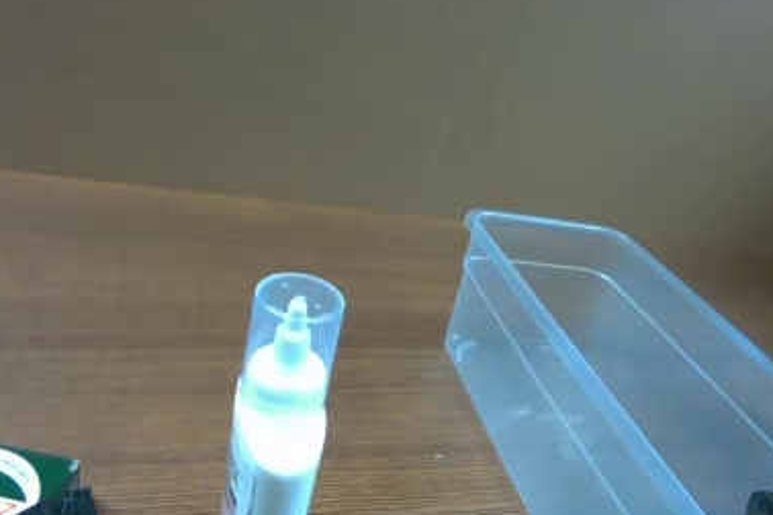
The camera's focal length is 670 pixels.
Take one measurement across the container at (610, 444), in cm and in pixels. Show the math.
Physical size: about 15.7 cm
Edge pixels: (514, 482), (763, 354)
Size in pixels = sqrt((763 - 514)^2 + (482 - 354)^2) = 280 px
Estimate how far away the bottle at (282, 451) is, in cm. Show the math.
Physical size: about 2.9 cm
Edge pixels: (232, 444), (319, 457)
Size in pixels = sqrt((319 - 232)^2 + (457 - 444)^2) = 88 px
Distance from the camera = focal length * physical size / size in pixels = 670 * 2.9 / 88 = 22.1 cm
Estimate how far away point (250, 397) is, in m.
0.214
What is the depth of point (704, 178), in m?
0.756
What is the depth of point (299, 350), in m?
0.211
